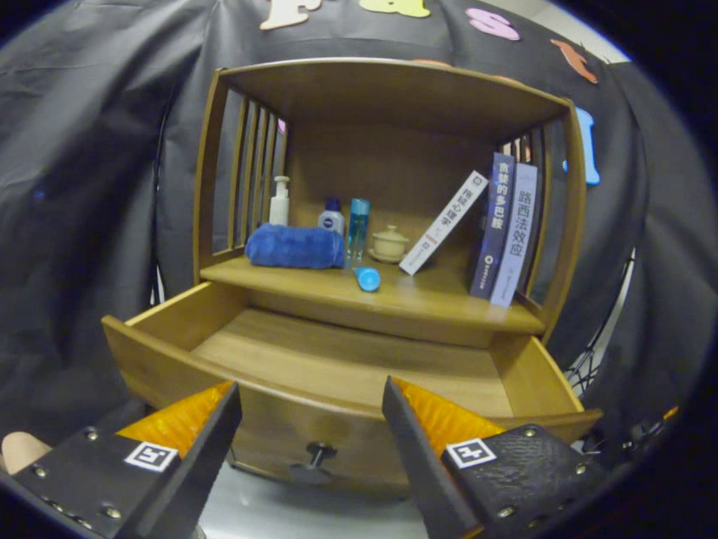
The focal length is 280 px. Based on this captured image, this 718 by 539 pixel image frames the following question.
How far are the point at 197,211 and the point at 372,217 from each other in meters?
0.427

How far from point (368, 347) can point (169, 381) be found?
0.313 meters

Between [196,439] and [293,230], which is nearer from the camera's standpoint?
[196,439]

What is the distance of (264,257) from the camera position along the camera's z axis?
0.450 m

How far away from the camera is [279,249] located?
0.454 m

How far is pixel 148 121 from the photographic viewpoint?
517 millimetres

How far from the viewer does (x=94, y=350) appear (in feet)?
1.569

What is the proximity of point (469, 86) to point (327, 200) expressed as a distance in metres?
0.469

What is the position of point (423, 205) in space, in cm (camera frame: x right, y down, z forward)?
(16.1, -17.8, 66.6)

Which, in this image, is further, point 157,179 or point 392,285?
point 157,179

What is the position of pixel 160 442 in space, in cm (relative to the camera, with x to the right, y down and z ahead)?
(-6.6, 7.0, 6.3)

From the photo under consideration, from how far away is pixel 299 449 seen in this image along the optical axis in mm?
186

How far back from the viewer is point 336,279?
17.57 inches

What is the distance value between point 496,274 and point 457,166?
0.360 meters

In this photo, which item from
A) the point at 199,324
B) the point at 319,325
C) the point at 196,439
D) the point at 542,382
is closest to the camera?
the point at 196,439

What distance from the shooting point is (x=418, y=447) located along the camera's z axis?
83mm

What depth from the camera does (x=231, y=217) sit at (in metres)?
0.460

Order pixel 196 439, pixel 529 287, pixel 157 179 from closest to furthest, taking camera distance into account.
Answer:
1. pixel 196 439
2. pixel 529 287
3. pixel 157 179

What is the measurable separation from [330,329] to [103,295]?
616mm

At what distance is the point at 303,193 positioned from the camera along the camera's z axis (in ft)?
2.294

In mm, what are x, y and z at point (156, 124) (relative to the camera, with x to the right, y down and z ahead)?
(-550, -491, 551)

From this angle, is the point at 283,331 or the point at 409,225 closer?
the point at 283,331

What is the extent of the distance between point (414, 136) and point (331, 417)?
0.689 m
